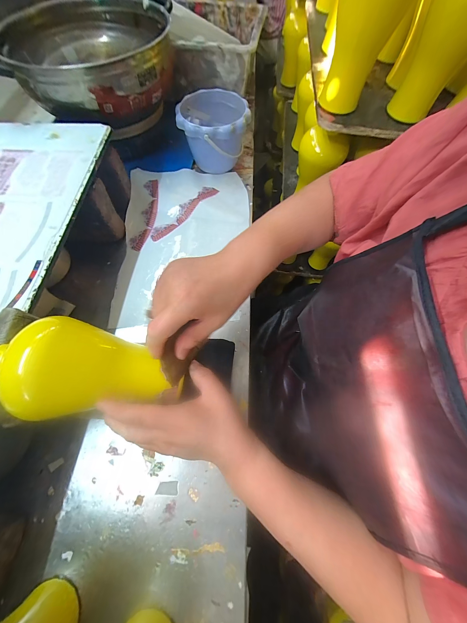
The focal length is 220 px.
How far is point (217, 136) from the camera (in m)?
0.476
